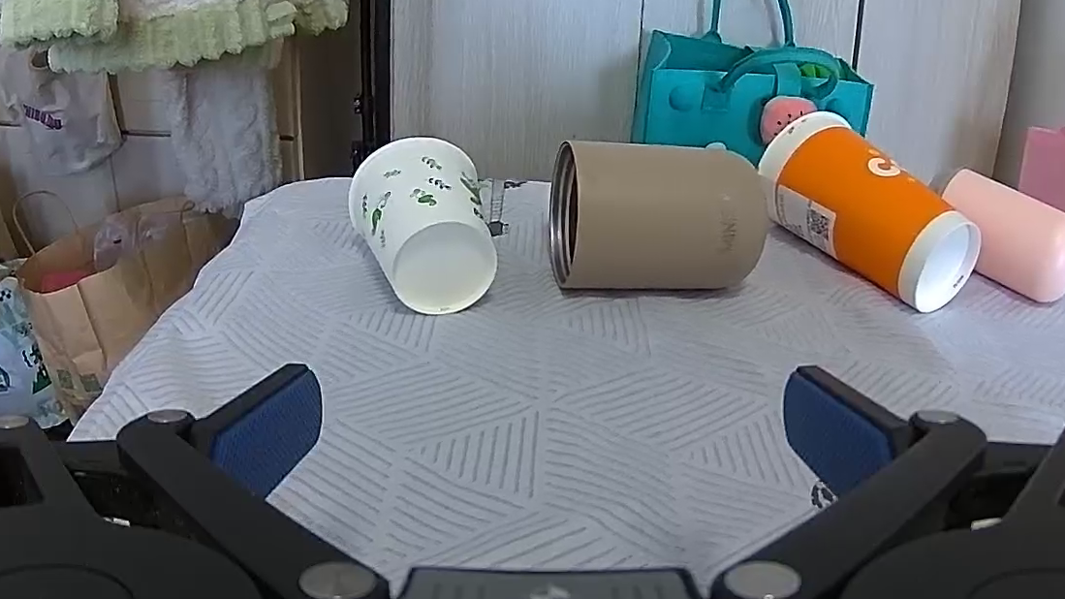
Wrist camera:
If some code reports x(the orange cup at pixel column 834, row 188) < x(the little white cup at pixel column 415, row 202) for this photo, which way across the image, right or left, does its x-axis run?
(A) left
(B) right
A
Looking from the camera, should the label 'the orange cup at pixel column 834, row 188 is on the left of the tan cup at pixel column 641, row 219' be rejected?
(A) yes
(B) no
A
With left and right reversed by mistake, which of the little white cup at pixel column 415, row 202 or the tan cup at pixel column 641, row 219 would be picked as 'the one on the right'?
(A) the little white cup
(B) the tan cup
A
